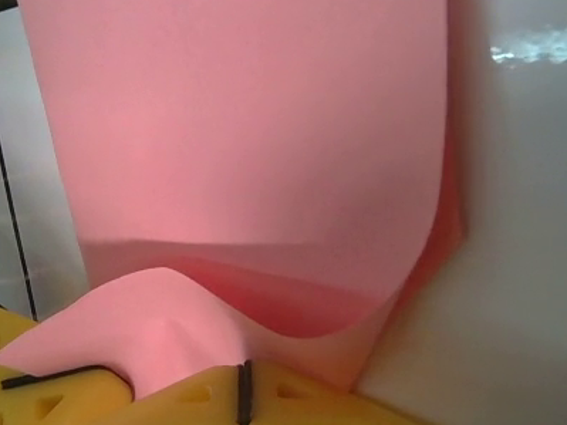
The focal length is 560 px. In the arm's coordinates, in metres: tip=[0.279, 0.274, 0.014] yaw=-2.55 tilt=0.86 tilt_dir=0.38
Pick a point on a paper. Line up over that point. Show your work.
Paper: pixel (232, 4)
Going straight down, the gripper lands at: (261, 387)
Offset right in the image ≈ -0.002 m
Offset up in the image ≈ 0.062 m
Image right, in the arm's axes = (cos(yaw), sin(yaw)) = (cos(-2.55), sin(-2.55)) = (-0.830, -0.558)
Image up, in the arm's axes = (-sin(yaw), cos(yaw)) = (0.558, -0.830)
Move = offset right · image right + offset up · image up = -0.002 · (-0.830, -0.558) + 0.062 · (0.558, -0.830) = (0.036, -0.050) m
New position = tip + move = (0.279, 0.274) + (0.036, -0.050) = (0.315, 0.224) m
Distance to move = √(0.036² + (-0.050)²) = 0.062 m
Lined up already (within 0.02 m)? 0.062 ≥ 0.02, so no
